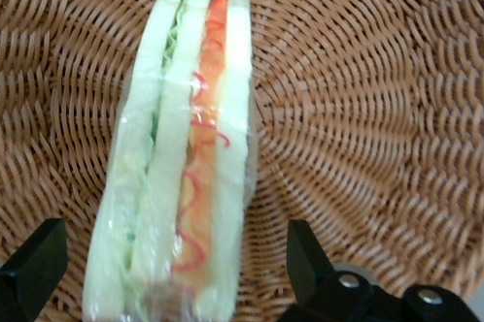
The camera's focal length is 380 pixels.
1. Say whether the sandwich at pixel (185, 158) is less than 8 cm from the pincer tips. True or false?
True.
